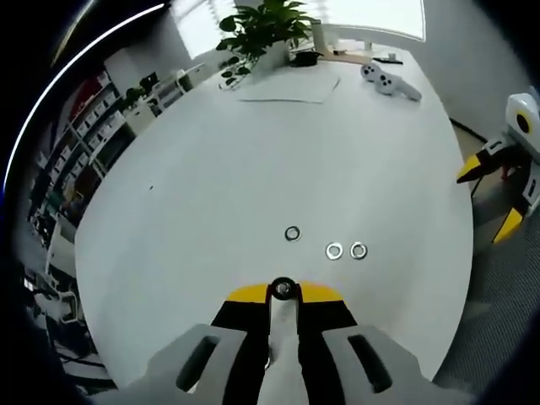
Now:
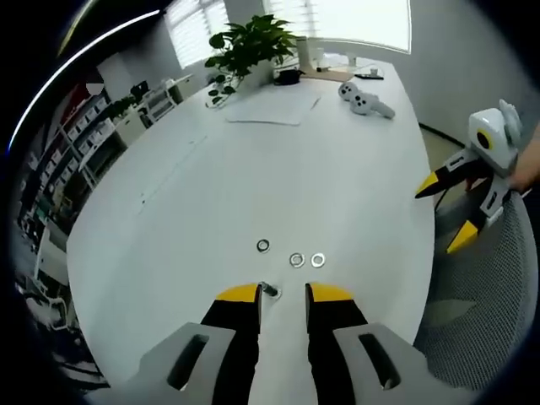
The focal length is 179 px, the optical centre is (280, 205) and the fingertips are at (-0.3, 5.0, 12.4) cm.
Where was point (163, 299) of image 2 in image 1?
[171, 294]
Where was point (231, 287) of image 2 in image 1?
[243, 286]
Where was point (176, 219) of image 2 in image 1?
[188, 207]
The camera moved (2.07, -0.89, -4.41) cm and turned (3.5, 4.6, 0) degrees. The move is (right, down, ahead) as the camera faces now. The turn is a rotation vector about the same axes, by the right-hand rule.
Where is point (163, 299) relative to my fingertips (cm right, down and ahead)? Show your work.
Match in image 1: (171, 294)
Lens distortion: too large to triangulate
Depth by eye ≈ 21.3 cm
Right of the camera ≈ -18.9 cm
Down from the camera ≈ 15.0 cm
From the fingertips = (right, down, depth) - fingertips = (-18.9, 15.0, 21.3) - (-0.3, 5.0, 12.4) = (-18.6, 10.0, 8.9) cm
Would closing now pinch that exact spot? no
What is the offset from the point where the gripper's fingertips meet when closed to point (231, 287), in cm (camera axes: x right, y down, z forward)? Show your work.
Match in image 1: (243, 286)
Lens distortion: too large to triangulate
Depth by eye ≈ 21.8 cm
Right of the camera ≈ -6.6 cm
Down from the camera ≈ 11.0 cm
From the fingertips = (right, down, depth) - fingertips = (-6.6, 11.0, 21.8) - (-0.3, 5.0, 12.4) = (-6.3, 6.0, 9.4) cm
Would closing now pinch that exact spot? no
